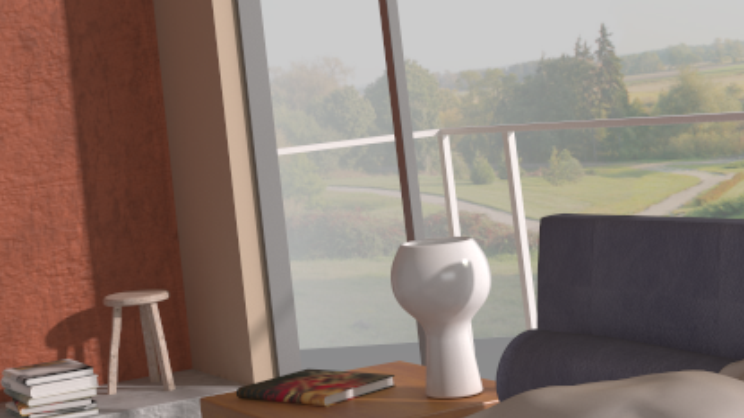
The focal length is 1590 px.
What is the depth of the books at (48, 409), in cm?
548.1
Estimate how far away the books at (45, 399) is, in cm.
550.2
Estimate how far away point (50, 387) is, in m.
5.49
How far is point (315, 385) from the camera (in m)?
3.75
